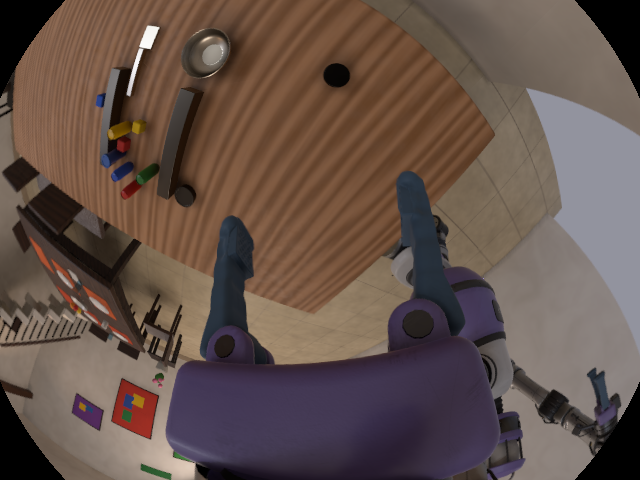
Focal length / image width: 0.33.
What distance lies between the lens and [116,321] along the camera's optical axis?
1.358 meters

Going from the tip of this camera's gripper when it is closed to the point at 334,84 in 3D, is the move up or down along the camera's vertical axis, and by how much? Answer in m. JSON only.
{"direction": "up", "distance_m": 0.321}

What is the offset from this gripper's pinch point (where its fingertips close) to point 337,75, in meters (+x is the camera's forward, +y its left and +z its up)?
(0.226, -0.039, 0.338)

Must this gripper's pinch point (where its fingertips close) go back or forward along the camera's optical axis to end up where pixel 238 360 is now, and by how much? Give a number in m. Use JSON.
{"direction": "back", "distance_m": 0.077}

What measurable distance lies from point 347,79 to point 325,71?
0.168ft

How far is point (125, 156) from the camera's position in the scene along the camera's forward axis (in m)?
0.458

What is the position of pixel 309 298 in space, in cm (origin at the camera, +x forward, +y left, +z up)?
(92.9, 4.8, -26.5)

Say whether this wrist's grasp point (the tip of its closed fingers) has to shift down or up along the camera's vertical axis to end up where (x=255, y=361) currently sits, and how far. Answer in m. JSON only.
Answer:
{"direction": "down", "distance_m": 0.063}

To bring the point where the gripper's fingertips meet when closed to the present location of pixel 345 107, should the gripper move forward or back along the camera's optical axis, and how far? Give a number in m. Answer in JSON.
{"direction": "forward", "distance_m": 0.304}

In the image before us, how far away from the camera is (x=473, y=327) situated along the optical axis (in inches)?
18.41

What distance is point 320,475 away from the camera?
2.2cm

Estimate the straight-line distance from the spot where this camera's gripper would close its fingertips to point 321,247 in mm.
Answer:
597

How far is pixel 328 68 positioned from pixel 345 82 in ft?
0.163

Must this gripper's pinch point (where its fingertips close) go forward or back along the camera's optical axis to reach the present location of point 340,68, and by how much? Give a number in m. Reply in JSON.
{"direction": "forward", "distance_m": 0.215}

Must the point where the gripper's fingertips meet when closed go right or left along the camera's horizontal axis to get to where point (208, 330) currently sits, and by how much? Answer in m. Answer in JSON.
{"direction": "left", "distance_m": 0.044}

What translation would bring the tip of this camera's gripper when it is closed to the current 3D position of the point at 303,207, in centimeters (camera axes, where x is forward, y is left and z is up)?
(49.0, 4.8, 7.8)

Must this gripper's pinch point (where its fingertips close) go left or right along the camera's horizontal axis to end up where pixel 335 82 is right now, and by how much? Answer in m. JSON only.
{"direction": "right", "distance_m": 0.035}

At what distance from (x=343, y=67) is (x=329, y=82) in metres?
0.048

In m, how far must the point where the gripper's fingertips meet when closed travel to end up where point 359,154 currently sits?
0.449

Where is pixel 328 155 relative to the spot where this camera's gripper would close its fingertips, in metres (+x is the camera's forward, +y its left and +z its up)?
(0.387, -0.023, 0.202)
